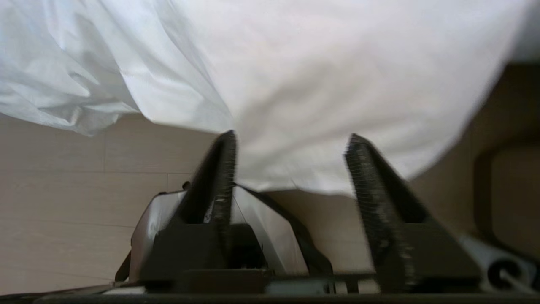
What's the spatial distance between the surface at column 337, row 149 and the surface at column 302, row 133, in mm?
55 mm.
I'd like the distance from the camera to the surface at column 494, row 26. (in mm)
246 mm.
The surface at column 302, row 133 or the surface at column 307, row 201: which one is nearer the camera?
The surface at column 302, row 133.
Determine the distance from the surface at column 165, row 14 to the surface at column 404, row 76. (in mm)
241 mm.
